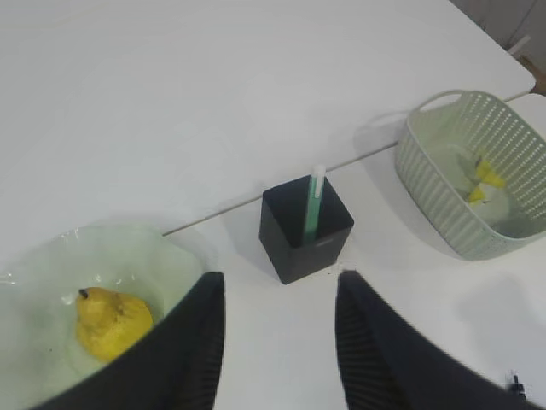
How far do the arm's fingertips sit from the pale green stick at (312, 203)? 32.1 cm.
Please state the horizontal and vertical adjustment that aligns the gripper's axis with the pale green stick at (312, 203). 3.7 cm to the right, 9.8 cm down.
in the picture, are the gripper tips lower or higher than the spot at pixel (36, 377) Higher.
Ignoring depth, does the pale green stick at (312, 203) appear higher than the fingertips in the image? Yes.
